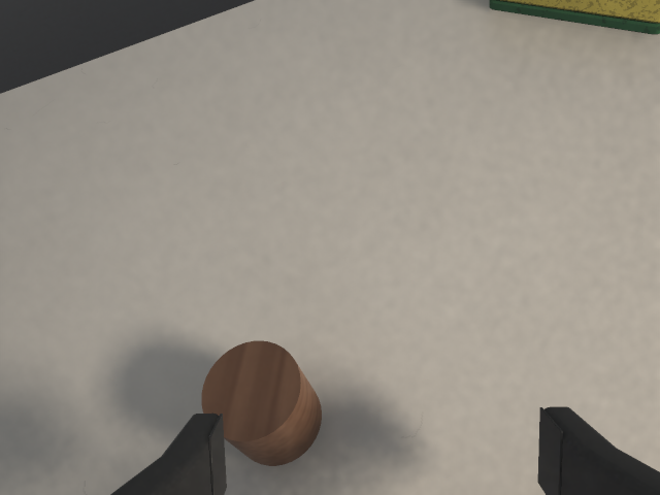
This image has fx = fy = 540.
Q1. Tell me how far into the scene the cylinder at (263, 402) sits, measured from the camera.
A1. 174 millimeters from the camera.

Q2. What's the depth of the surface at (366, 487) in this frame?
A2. The depth is 183 millimeters.

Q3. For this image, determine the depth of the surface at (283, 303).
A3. Roughly 232 millimeters from the viewpoint.

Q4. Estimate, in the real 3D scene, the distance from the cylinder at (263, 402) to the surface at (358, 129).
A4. Somewhere around 161 millimeters.

